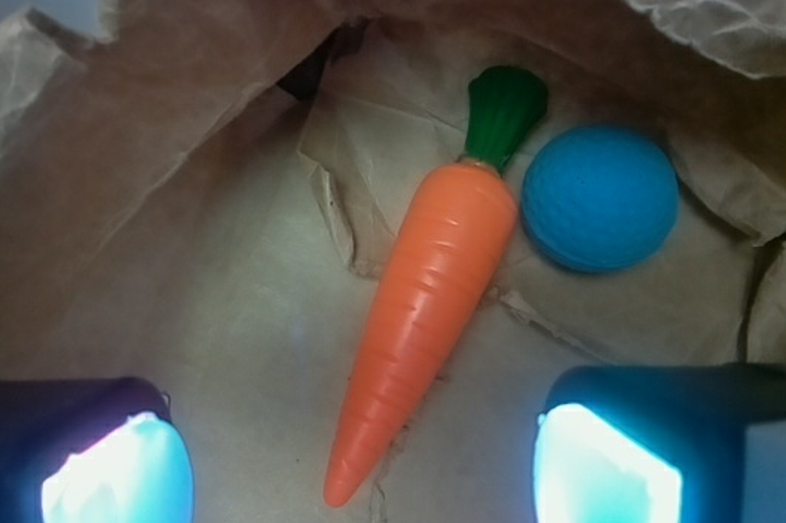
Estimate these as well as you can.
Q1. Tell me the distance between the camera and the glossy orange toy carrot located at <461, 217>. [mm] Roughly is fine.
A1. 131 millimeters

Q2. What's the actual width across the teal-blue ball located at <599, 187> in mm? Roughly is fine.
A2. 41 millimeters

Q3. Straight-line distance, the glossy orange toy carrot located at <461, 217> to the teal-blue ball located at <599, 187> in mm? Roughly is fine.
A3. 37 millimeters

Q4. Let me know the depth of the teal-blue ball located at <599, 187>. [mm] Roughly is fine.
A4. 126 millimeters

